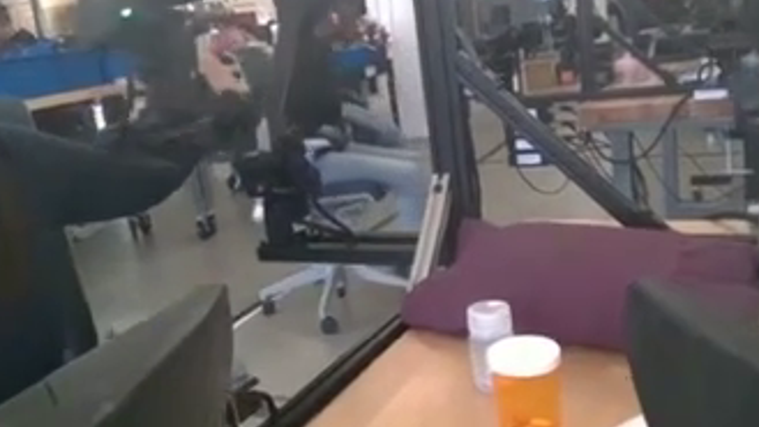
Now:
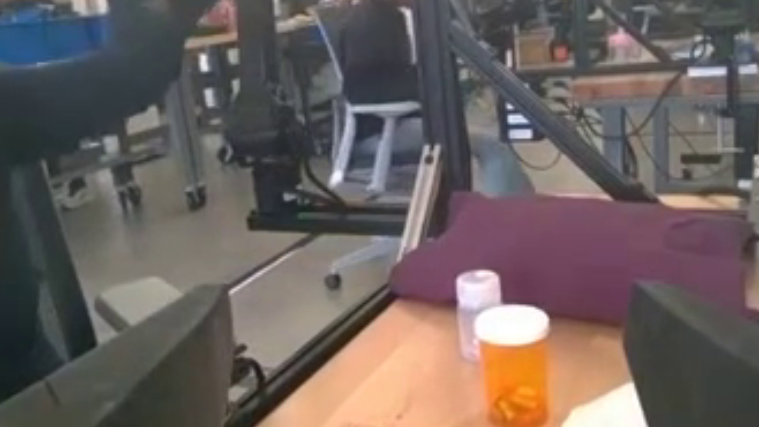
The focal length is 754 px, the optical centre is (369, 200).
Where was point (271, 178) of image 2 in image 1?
[280, 209]
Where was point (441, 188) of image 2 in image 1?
[451, 216]
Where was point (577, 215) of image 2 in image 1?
[587, 243]
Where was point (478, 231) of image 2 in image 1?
[489, 260]
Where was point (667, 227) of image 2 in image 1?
[677, 254]
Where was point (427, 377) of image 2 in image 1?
[440, 408]
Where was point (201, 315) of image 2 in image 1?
on the gripper
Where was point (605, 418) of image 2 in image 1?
out of view
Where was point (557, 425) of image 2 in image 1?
out of view
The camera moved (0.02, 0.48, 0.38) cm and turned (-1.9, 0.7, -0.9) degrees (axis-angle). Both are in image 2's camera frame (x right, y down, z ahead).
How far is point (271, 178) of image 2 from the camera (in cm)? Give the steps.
Match in image 1: (280, 209)
Lens distortion: small
Without the rotation = (280, 209) rotated by (1.9, -0.7, 0.9) degrees = (271, 183)
Shift in y = 183 - 178 = 5 px, too small to triangulate
Depth by eye ≈ 92.1 cm
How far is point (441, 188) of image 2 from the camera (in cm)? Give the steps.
Match in image 1: (451, 216)
Lens distortion: small
Without the rotation = (451, 216) rotated by (1.9, -0.7, 0.9) degrees = (442, 192)
Shift in y = 192 - 188 = 4 px, too small to triangulate
Depth by eye ≈ 79.2 cm
